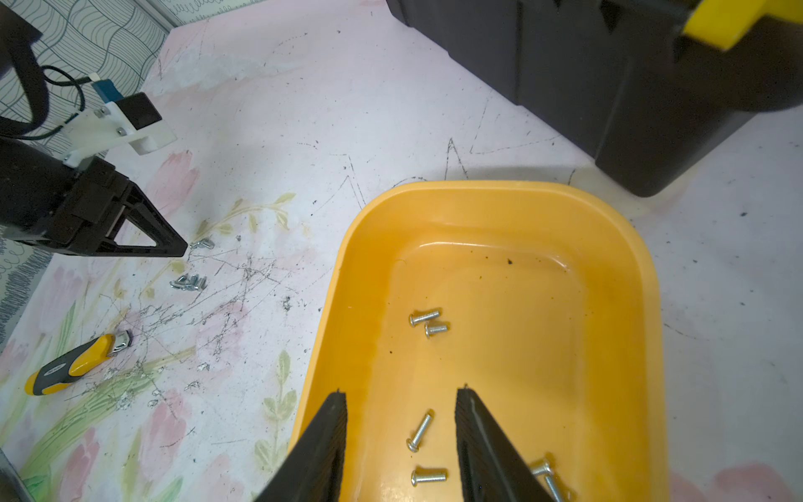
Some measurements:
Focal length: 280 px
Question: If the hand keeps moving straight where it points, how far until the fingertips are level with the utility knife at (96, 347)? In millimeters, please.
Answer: around 183 mm

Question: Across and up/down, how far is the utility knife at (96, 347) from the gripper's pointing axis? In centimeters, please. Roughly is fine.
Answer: left by 36 cm; down by 16 cm

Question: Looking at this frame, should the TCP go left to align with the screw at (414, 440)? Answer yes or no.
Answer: no

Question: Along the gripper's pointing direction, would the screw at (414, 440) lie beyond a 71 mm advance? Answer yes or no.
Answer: no

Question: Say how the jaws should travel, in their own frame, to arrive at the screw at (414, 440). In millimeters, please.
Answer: right by 11 mm; down by 105 mm; forward by 52 mm

